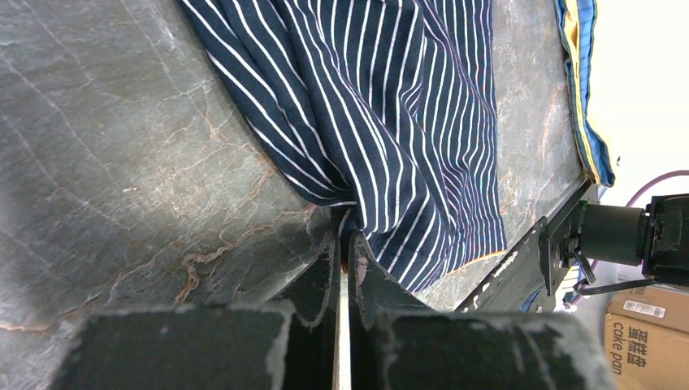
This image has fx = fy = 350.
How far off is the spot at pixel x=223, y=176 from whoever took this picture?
About 11.8 cm.
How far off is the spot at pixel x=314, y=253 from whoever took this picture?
About 14.7 cm.
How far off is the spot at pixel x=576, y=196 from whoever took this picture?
About 41.2 cm.
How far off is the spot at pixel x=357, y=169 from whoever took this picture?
About 14.3 cm.
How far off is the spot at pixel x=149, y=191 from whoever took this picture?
About 10.2 cm.
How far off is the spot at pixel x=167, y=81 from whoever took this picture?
About 10.4 cm.
